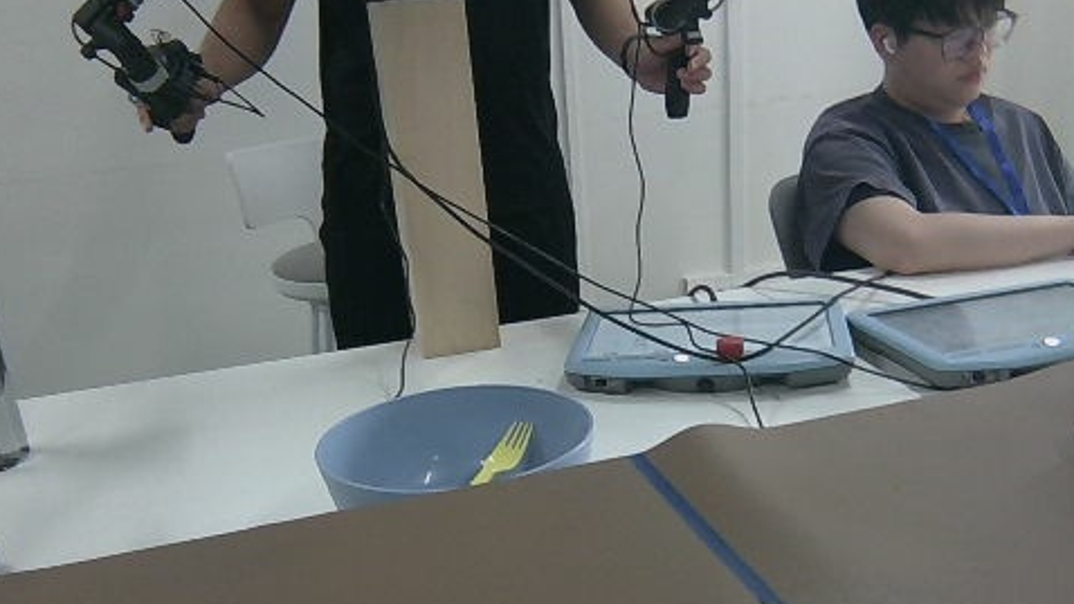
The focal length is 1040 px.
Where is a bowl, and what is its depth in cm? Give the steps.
Position in the image: (423, 443)
Edge pixels: (318, 462), (590, 413)
Span in pixels = sqrt((590 - 318)^2 + (462 - 413)^2) = 276 px
True span: about 19.4 cm
Depth = focal length * true span / span in pixels = 1040 * 19.4 / 276 = 73.1 cm
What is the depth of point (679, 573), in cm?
52.8
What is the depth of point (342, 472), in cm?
72.5
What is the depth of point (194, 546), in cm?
59.2
